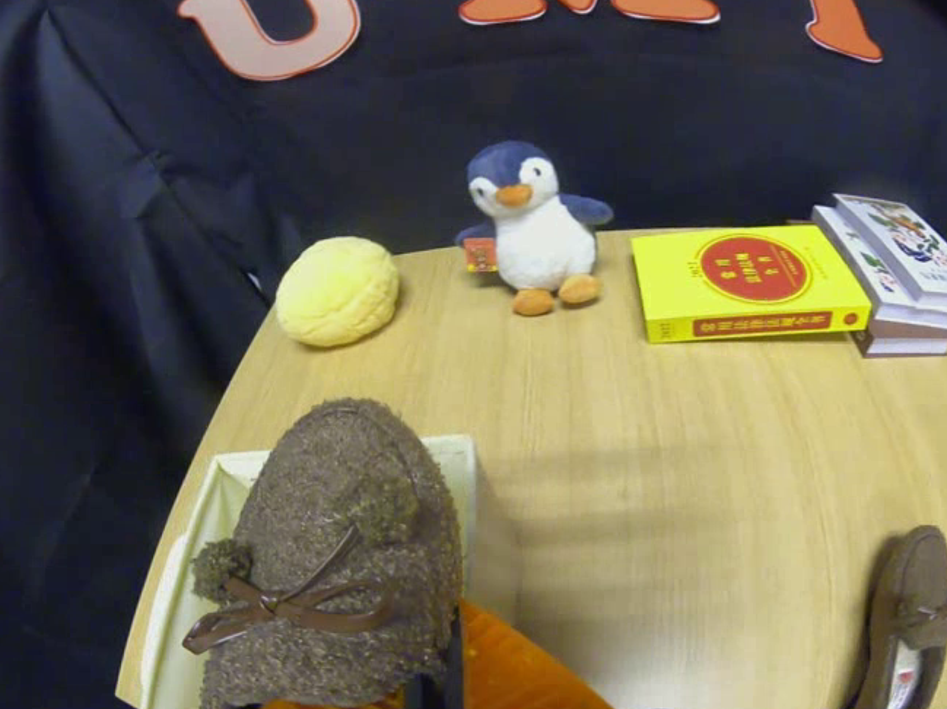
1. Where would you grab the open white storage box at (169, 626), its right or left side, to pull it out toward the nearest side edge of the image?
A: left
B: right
A
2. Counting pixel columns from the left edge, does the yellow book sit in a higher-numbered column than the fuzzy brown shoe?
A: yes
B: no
A
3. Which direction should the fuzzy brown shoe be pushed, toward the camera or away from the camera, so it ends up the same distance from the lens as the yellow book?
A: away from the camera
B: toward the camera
A
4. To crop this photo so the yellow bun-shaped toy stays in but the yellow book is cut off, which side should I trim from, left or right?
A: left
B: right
B
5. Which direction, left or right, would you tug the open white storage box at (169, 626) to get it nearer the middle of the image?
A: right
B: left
A
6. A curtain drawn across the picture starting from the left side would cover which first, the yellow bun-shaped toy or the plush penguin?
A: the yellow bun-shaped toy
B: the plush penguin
A
